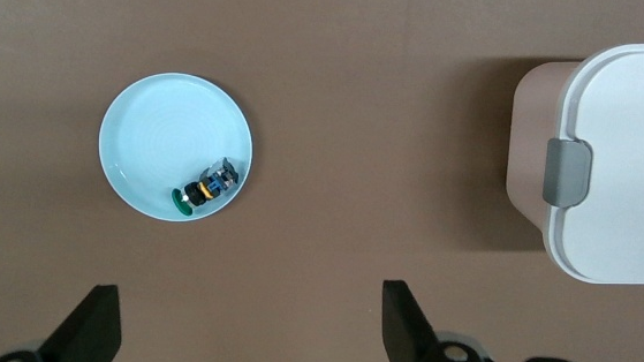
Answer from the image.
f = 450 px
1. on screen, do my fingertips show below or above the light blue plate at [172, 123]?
below
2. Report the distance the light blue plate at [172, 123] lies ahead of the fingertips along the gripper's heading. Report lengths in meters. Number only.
0.392
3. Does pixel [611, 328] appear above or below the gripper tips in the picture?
below
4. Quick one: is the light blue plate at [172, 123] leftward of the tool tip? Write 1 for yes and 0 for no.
1
